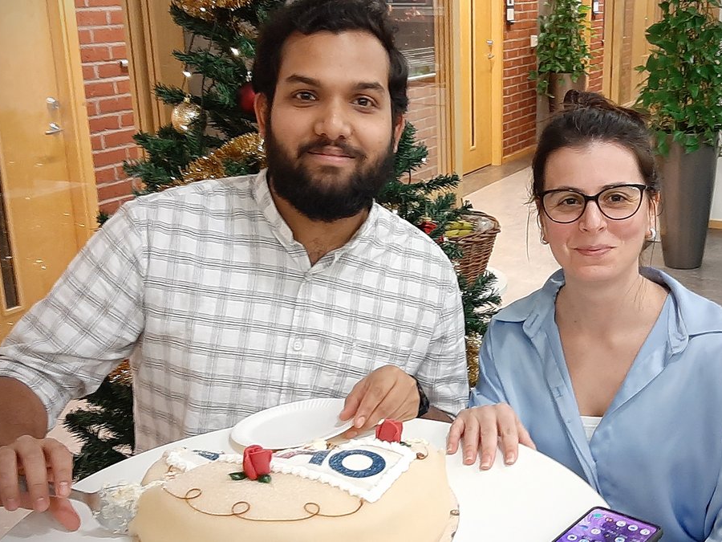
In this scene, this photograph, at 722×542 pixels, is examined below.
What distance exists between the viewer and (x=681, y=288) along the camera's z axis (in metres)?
1.38

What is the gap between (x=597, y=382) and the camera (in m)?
1.37

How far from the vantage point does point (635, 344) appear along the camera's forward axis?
135 cm

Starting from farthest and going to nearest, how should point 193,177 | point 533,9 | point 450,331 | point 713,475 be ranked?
point 533,9 > point 193,177 > point 450,331 > point 713,475

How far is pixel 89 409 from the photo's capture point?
6.88 ft

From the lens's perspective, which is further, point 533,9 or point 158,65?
point 533,9

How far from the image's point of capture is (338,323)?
147cm

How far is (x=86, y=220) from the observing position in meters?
3.84

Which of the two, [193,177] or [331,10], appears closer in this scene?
[331,10]

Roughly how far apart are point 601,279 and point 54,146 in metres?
3.08

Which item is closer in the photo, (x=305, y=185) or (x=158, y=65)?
(x=305, y=185)

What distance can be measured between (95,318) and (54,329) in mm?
67

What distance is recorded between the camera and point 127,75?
391cm

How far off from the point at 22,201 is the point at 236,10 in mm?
2126

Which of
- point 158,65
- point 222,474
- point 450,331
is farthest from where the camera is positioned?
point 158,65

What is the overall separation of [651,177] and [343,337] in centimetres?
60

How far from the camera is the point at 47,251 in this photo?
376 cm

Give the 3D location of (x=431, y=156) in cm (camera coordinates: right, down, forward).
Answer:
(38, -62, 442)

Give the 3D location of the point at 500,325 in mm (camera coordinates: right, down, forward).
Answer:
(256, 100, 1484)

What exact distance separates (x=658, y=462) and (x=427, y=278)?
520mm

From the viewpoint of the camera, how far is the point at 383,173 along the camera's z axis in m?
1.49

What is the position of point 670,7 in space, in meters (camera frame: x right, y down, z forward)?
(1.91, -1.63, 4.95)

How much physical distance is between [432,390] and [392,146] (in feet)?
1.55
